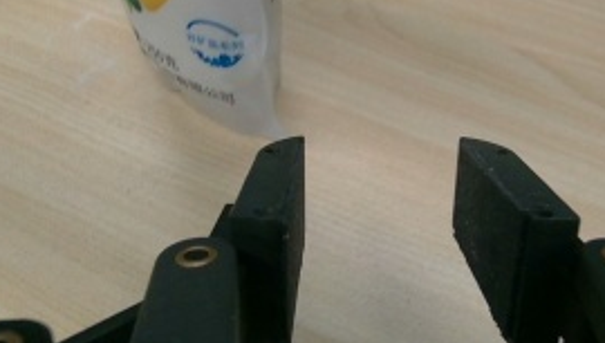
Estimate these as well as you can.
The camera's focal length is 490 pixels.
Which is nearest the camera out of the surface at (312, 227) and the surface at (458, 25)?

The surface at (312, 227).

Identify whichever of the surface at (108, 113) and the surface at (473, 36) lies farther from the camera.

The surface at (473, 36).

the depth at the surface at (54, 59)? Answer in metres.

Roughly 0.201 metres.

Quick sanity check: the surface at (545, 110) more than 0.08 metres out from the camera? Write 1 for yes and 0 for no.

1

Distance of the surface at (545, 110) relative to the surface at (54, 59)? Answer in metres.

Roughly 0.200 metres.

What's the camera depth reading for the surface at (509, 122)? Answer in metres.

Roughly 0.187 metres.

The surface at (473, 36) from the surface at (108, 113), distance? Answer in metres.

Roughly 0.158 metres.

